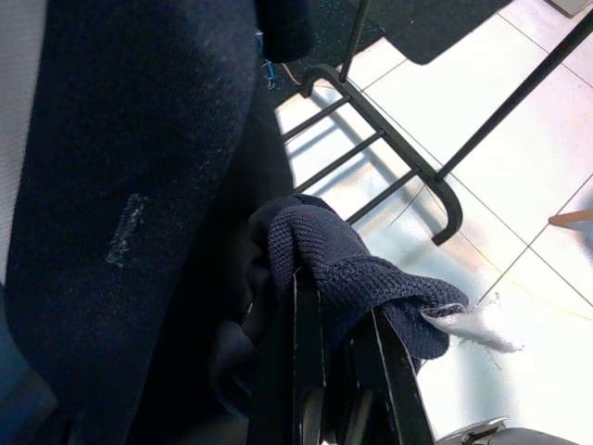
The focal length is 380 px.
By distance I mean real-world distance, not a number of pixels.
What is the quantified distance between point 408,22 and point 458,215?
0.626m

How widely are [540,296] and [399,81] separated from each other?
62.1cm

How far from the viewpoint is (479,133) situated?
616 mm

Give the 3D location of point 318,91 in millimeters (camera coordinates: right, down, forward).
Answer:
(35, -318, 923)

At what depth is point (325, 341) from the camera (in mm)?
78

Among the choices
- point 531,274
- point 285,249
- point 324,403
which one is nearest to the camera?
point 324,403

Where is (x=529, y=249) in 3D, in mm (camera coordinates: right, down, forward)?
(524, 68, 873)

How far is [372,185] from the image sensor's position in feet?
2.845

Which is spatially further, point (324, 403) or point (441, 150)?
point (441, 150)

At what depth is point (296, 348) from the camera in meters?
0.072

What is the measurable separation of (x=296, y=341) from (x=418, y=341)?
0.105 feet

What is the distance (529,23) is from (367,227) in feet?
2.804

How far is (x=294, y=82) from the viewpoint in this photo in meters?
0.914

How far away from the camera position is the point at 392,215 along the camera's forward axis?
0.848m

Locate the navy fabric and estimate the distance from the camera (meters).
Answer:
(357, 270), 0.085 meters

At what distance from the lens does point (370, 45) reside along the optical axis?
39.75 inches

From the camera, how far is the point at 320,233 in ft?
0.329

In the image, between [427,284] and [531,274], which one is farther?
[531,274]
